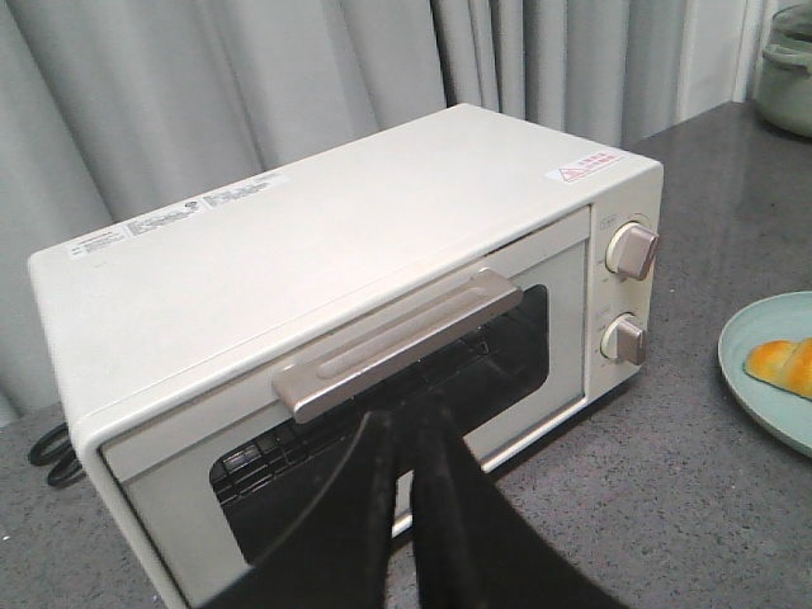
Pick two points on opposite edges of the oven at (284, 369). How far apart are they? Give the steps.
Physical size ≈ 33.4 cm
Endpoints: (74, 443), (656, 239)
Size in pixels = √((656 - 74)² + (443 - 239)²) = 617 px
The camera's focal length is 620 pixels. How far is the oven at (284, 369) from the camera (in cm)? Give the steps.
Distance = focal length · physical size / size in pixels = 620 · 33.4 / 617 = 33.6 cm
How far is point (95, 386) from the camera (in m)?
0.275
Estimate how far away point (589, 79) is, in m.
0.853
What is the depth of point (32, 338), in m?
0.566
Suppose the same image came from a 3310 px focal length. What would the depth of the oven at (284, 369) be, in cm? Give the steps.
Distance = focal length · physical size / size in pixels = 3310 · 33.4 / 617 = 179.2 cm
